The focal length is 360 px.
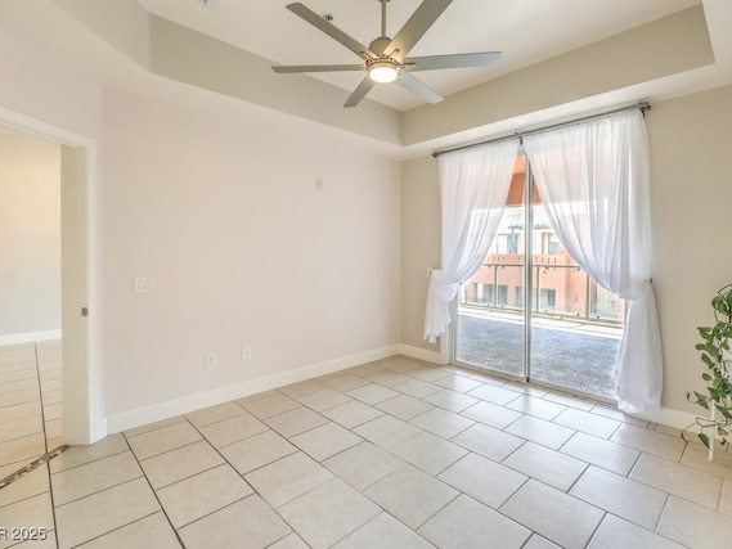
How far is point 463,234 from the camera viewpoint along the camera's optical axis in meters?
4.13

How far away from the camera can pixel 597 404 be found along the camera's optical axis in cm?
325

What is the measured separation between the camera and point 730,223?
8.30 ft

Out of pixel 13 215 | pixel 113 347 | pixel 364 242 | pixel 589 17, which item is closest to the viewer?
pixel 589 17

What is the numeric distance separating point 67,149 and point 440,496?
139 inches

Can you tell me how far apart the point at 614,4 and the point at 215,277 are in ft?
12.4

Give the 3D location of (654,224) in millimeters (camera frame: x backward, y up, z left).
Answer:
(-2859, 423, -2428)

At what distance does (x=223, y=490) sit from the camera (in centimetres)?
220

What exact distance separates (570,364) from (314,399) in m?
2.74

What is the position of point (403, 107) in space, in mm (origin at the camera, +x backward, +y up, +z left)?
(-4196, 1987, -452)

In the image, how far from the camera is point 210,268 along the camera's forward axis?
134 inches

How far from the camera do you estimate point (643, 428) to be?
9.15 ft

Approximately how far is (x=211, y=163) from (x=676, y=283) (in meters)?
4.16

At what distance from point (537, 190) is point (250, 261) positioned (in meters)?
3.11

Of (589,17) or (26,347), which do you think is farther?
(26,347)

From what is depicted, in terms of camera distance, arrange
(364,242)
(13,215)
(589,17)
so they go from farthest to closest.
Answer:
1. (13,215)
2. (364,242)
3. (589,17)

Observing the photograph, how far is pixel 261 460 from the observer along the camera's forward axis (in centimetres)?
250

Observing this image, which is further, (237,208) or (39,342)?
(39,342)

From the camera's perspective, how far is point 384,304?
4.92m

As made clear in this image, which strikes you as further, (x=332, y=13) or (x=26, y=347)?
(x=26, y=347)

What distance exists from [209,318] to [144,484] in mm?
1443

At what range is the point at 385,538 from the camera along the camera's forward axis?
5.84 ft

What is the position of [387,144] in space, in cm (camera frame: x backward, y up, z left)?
(-424, 156, -27)
